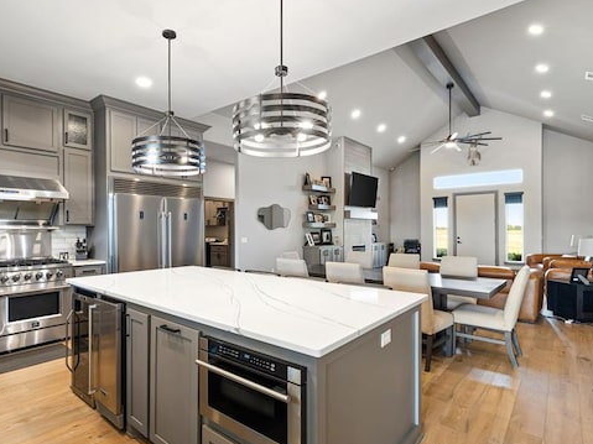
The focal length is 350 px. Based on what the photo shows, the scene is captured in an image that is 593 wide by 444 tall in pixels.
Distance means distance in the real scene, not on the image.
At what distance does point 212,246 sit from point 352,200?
132 inches

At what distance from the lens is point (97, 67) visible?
3.34 metres

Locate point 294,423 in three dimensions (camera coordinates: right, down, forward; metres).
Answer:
(-0.01, 0.76, 1.30)

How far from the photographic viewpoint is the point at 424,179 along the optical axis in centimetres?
1010

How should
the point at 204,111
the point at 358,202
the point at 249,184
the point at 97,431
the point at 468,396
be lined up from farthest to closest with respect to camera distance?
the point at 358,202, the point at 249,184, the point at 204,111, the point at 468,396, the point at 97,431

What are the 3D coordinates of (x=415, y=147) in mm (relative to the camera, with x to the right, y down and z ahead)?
(3321, -2098, 10419)

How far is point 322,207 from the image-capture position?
777cm

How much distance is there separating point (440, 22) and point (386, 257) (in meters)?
8.14

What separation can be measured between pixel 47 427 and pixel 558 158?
10730 mm

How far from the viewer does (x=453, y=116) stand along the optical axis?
984 cm

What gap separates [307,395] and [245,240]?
15.8ft

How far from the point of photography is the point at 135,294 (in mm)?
2043

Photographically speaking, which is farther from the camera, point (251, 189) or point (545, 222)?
point (545, 222)

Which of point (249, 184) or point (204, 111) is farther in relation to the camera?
point (249, 184)

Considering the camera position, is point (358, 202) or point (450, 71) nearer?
point (450, 71)

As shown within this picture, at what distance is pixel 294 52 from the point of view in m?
3.25

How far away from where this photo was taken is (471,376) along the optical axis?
3.18m

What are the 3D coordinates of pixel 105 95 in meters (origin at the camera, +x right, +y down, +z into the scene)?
(-2.29, -1.50, 4.02)

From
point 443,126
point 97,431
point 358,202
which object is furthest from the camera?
point 443,126

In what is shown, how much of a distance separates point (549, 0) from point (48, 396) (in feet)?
20.0

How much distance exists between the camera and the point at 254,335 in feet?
4.54

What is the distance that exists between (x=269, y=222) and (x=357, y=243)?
3081 mm

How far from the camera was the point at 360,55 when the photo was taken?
3392 millimetres
